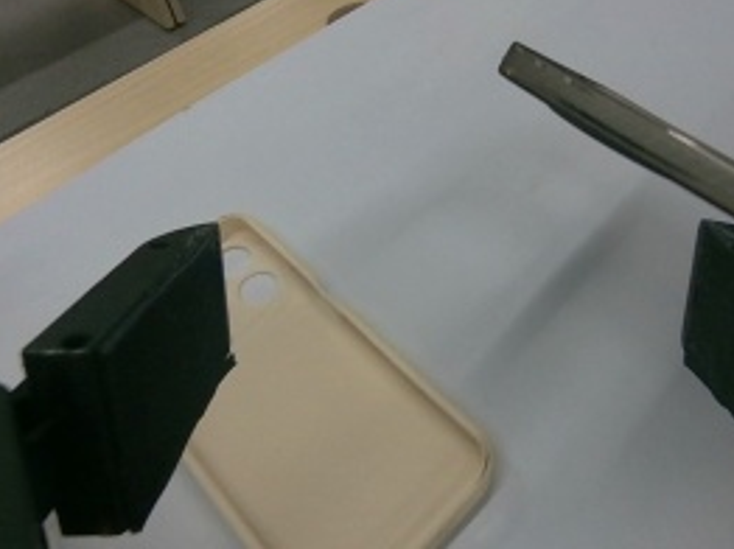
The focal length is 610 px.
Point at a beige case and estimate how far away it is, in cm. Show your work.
Pixel: (340, 460)
Edges: (219, 503), (373, 336)
Span in the image = √((373 − 219)² + (503 − 336)²) = 227 px
Actual span ≈ 8.1 cm
Depth = focal length × actual span ÷ span in the image = 610 × 8.1 ÷ 227 = 21.8 cm
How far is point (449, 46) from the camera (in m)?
0.385
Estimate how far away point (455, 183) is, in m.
0.307
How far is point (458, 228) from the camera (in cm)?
28.8
